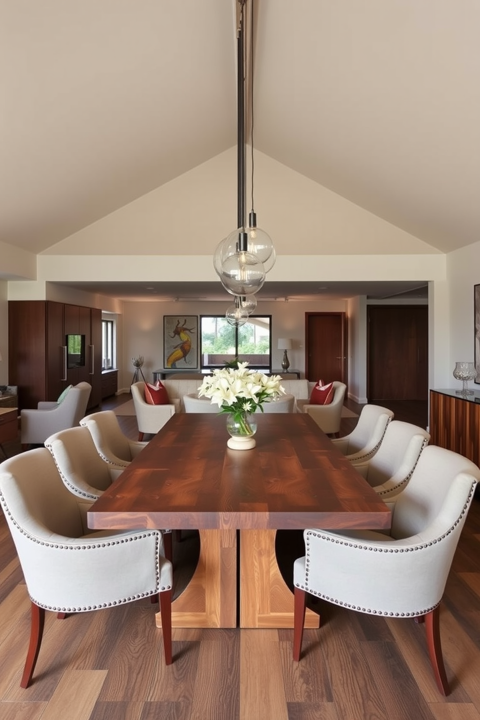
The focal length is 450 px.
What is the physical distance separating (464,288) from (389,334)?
14.2ft

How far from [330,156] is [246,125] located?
1.07m

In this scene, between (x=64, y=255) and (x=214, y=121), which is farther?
(x=64, y=255)

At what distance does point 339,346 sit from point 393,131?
7.27 meters

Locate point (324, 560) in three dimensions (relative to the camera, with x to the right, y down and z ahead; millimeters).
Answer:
(327, 772, 1719)

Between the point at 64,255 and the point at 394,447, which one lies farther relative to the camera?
the point at 64,255

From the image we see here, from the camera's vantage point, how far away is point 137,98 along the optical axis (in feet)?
12.6

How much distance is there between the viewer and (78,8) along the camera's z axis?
270cm

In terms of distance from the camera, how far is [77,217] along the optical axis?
5.76 metres

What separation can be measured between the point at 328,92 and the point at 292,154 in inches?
76.3

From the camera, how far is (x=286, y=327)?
10.7 m

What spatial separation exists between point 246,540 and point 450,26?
296cm

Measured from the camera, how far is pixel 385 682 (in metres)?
1.73

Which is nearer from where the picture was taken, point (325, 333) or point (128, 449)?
point (128, 449)

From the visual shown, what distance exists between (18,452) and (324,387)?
3.70m

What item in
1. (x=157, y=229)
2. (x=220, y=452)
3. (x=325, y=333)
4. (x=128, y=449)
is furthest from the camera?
(x=325, y=333)

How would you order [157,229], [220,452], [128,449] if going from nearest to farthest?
[220,452] → [128,449] → [157,229]

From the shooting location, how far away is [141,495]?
1.74 meters

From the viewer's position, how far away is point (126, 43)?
3.15m

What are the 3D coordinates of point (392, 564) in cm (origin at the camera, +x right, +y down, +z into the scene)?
(55, 74, 162)

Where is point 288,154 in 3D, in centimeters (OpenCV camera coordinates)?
(60, -257, 559)

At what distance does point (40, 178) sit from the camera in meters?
4.40

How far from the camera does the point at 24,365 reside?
6.44m
